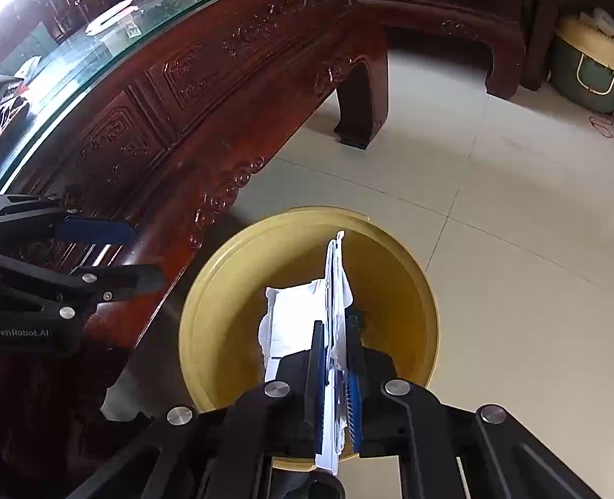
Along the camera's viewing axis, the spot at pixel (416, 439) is 58 mm out.
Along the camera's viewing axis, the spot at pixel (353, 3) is 461 mm out.
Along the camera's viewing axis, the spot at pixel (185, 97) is 306 mm out.
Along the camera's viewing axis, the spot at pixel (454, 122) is 762 mm out.
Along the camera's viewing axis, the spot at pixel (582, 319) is 453 mm out.
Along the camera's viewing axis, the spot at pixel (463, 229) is 610 mm out.
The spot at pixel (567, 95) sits 717 mm from the camera.
